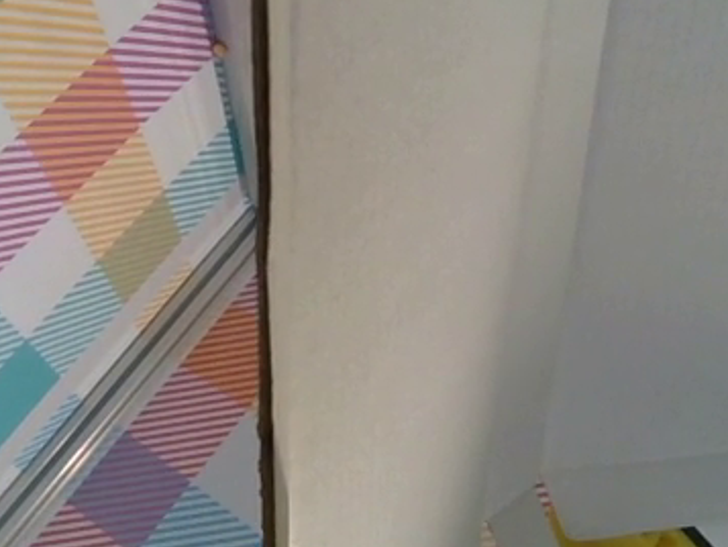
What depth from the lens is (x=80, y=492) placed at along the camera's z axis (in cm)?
74.5

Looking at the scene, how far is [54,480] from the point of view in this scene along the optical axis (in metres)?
0.731

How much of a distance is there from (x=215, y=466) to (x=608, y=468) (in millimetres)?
620

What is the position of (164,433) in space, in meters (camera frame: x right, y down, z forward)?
(-0.198, 0.159, 0.775)

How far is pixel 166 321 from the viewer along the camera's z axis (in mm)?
807

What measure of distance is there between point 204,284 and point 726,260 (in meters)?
0.703

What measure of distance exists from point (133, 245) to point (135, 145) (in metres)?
0.109

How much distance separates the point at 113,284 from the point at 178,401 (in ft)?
0.512

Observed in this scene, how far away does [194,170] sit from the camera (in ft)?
2.359

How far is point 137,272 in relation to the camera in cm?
72.7

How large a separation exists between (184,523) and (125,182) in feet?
1.072

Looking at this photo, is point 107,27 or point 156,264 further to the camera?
point 156,264

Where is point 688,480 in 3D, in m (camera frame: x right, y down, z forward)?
(0.075, 0.048, 0.195)

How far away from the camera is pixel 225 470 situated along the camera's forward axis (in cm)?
76.1

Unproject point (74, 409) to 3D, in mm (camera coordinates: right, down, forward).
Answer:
(-283, 133, 754)

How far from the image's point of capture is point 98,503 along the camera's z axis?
74.1 centimetres

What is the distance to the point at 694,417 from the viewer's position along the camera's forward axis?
18.6cm

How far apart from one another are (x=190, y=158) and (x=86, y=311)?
0.164m

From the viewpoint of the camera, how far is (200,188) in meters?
0.746
